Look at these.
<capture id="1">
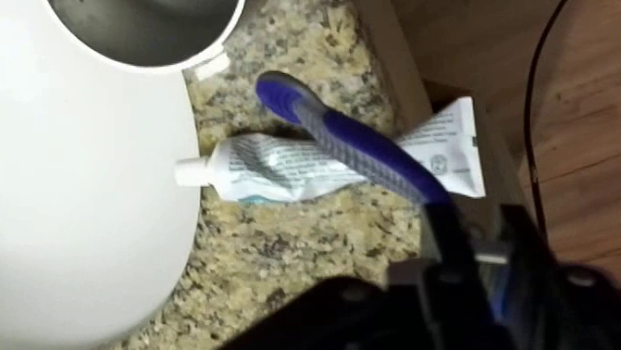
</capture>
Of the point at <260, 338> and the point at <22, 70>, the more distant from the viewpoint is the point at <22, 70>.
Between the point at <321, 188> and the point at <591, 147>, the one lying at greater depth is the point at <591, 147>.
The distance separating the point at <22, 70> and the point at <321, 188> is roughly twenty-two centimetres.
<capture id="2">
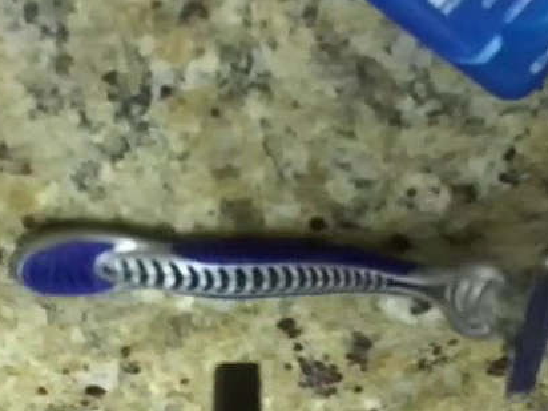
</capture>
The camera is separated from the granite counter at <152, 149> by twenty-two centimetres.
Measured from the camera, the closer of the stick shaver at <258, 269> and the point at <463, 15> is the point at <463, 15>.
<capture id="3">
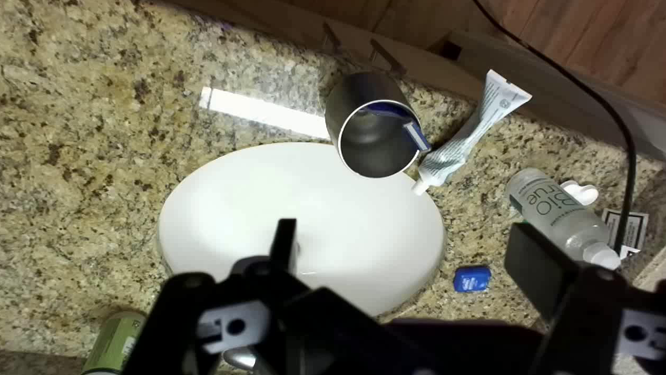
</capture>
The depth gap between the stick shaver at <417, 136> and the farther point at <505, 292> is thirty-two centimetres.
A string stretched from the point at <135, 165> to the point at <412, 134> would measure thirty-three centimetres.
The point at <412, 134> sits thirty-three centimetres from the camera.
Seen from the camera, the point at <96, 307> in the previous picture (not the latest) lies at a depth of twenty-four centimetres.
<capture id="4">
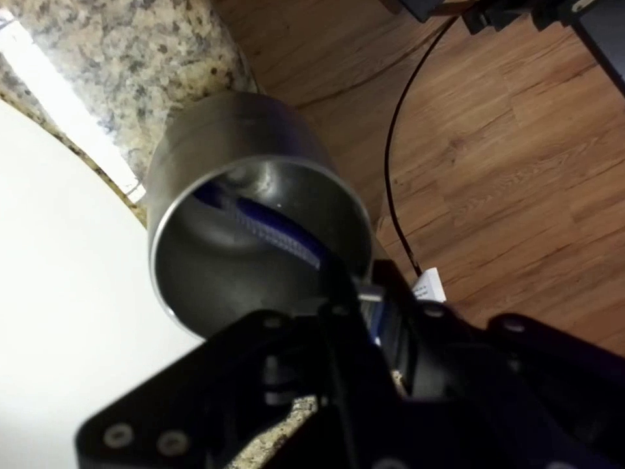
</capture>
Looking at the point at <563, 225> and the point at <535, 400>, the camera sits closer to the point at <535, 400>.
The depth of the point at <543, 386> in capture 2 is twenty-six centimetres.
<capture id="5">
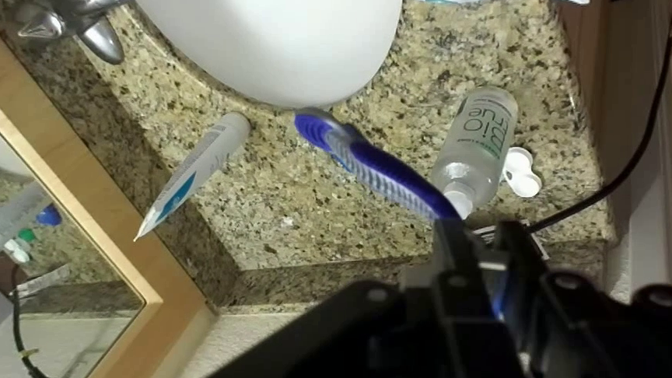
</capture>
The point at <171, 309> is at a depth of seventy-nine centimetres.
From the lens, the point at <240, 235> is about eighty-six centimetres away.
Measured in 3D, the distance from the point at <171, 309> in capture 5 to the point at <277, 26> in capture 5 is forty centimetres.
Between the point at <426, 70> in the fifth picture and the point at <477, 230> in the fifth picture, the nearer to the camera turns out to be the point at <426, 70> in the fifth picture.
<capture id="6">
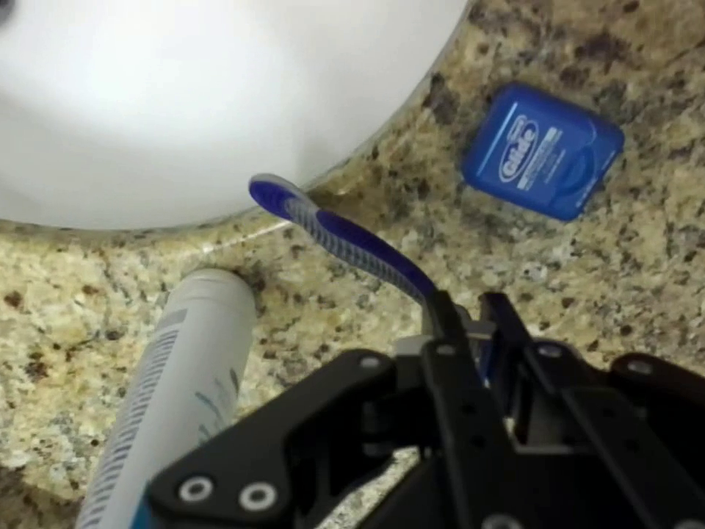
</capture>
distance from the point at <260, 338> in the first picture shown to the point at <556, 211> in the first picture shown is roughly one hundred forty-one centimetres
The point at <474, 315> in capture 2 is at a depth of twenty-four centimetres.
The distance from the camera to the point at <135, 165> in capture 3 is forty-six centimetres.
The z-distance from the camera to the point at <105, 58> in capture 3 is forty centimetres.
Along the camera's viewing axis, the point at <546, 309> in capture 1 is thirteen centimetres out.
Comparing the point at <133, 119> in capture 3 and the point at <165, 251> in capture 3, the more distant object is the point at <165, 251> in capture 3.
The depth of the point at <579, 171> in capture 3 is fifty-four centimetres.
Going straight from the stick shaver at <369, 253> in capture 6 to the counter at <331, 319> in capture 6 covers eight centimetres.
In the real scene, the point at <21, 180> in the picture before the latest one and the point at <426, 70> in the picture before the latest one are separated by seventy-six centimetres, point to point.
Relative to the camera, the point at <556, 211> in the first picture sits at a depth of one hundred forty-one centimetres.
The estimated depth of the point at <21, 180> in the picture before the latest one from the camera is one hundred one centimetres.
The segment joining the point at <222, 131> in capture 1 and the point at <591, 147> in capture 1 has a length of one hundred twelve centimetres.
